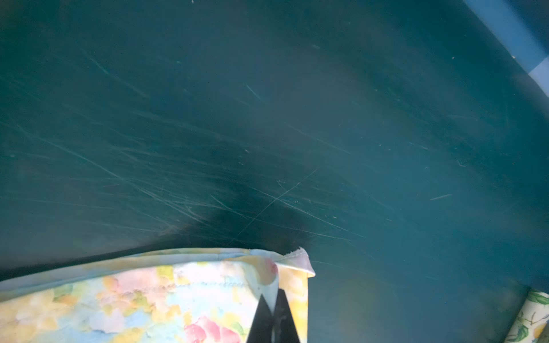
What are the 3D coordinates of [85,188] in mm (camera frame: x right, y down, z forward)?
(-108, 2, 111)

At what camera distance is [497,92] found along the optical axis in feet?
0.56

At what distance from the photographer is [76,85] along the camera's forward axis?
0.10 metres

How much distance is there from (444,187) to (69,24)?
282mm

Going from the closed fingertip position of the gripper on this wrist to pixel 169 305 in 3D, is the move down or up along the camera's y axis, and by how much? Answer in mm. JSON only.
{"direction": "down", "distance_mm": 21}

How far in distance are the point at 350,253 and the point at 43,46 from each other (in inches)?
8.97

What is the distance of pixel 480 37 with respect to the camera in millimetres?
157

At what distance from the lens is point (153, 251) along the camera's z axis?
12.5 centimetres

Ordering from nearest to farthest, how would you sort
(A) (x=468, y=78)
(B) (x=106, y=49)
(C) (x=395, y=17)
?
(B) (x=106, y=49) < (C) (x=395, y=17) < (A) (x=468, y=78)

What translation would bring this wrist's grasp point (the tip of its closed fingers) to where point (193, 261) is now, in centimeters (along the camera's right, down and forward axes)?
(-4.9, -0.5, 2.8)

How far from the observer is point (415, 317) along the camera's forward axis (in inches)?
7.53

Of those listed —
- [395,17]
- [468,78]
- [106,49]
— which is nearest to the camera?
[106,49]

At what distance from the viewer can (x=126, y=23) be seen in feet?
0.34

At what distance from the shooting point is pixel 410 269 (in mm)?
179

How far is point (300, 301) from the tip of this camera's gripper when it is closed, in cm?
5.9

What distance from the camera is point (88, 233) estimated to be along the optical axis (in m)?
0.12

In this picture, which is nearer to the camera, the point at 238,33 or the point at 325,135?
the point at 238,33

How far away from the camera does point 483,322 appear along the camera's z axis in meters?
0.22

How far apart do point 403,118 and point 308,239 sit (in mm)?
118

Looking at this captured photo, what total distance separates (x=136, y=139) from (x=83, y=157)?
1.14 inches

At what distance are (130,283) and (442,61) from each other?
0.27 m

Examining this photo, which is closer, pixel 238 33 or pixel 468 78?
pixel 238 33

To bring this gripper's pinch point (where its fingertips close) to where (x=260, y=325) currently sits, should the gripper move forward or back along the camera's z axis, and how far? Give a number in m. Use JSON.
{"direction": "back", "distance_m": 0.024}

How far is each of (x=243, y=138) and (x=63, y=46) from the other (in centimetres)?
10.1

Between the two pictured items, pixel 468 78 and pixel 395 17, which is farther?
pixel 468 78

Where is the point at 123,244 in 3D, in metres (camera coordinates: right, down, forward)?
(-0.093, 0.036, 0.120)

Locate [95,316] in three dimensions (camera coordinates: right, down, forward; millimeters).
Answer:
(-106, 74, 115)
